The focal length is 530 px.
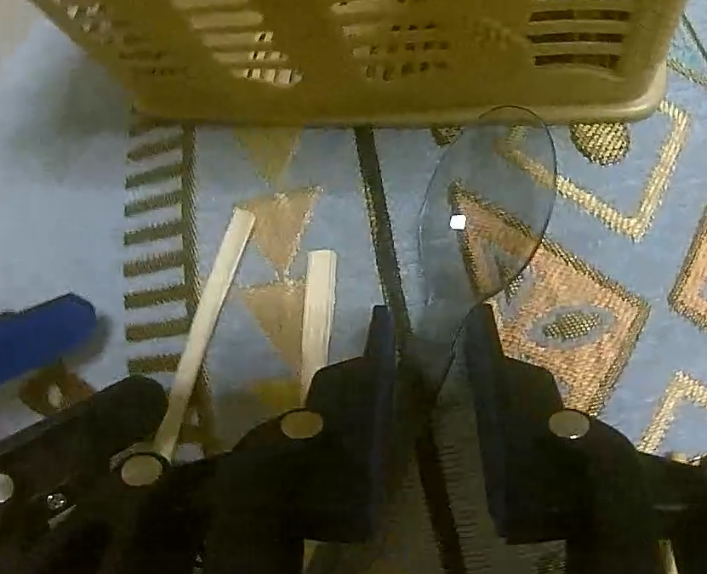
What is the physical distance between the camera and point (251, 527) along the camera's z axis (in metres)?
0.066

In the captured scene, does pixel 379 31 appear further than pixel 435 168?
No

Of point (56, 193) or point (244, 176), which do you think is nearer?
point (244, 176)

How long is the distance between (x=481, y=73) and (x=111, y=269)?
13.5 cm

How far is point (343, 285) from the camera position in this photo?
14.3cm

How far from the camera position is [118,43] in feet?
0.443

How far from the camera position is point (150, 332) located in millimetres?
158

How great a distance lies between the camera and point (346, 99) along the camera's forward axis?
0.461 feet

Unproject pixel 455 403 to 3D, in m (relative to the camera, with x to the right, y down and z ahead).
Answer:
(0.025, 0.030, 0.128)

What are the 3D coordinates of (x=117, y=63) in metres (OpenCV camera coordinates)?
(-0.080, -0.069, 0.148)

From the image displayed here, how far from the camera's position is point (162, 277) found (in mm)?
161

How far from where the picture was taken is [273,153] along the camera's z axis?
159mm

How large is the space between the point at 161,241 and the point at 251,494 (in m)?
0.113

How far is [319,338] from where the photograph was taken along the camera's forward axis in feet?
0.463

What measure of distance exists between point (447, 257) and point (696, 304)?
6.8 cm

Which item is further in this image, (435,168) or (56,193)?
(56,193)

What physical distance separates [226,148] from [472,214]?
8.3 centimetres
